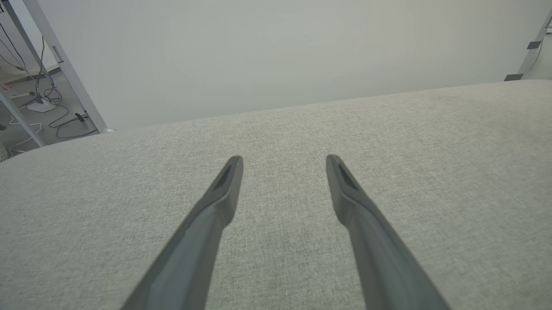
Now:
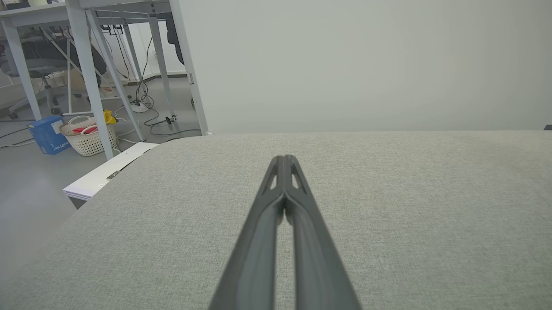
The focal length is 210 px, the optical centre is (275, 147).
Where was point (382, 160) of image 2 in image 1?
[343, 150]
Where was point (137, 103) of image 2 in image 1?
[39, 100]
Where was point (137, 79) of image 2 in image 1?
[39, 71]
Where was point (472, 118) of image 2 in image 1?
[433, 74]
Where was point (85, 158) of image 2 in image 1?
out of view
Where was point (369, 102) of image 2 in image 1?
[315, 64]
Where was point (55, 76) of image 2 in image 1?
out of view
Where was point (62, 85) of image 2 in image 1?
out of view
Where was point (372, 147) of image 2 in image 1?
[325, 127]
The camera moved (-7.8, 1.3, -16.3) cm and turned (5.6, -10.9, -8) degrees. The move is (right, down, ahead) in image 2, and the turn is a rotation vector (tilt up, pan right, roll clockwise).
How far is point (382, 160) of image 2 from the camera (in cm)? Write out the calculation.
Match in image 1: (343, 150)
Lens distortion: small
With the camera's turn undone = (343, 150) rotated by (-5.6, 10.9, 8) degrees = (389, 185)
Shift in y = 185 - 160 = 25 px
Pixels from centre = 185 - 147 = 38 px
Depth = (focal length · move down - pixels from centre · move ahead) / shift = (210 · 1.3 - 38 · (-16.3)) / 25 = (273 - (-619.4)) / 25 = 892.4 / 25 = 35.7 cm
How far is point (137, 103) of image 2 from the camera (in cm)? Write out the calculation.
Match in image 1: (39, 100)
Lens distortion: too large to triangulate
Depth by eye ≈ 192.9 cm
